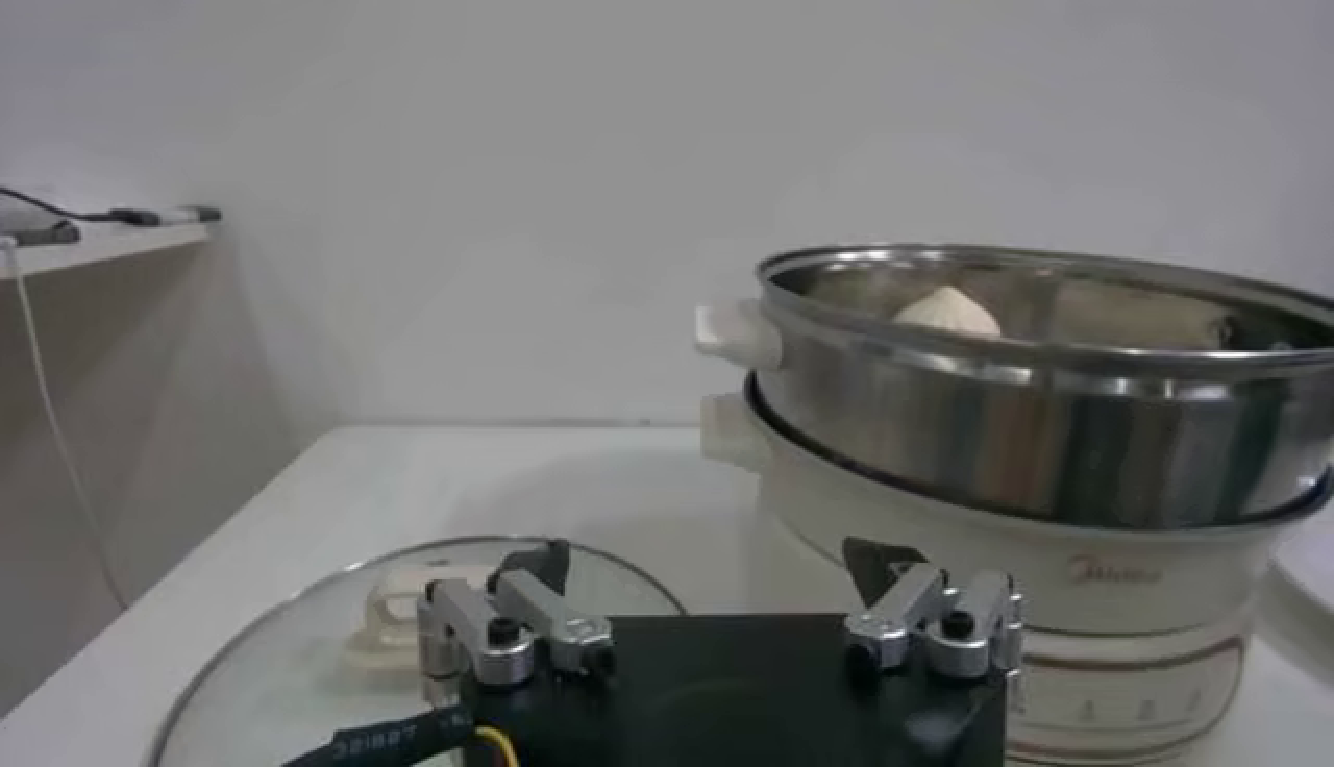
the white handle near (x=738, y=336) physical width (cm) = 4
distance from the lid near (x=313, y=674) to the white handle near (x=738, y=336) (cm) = 31
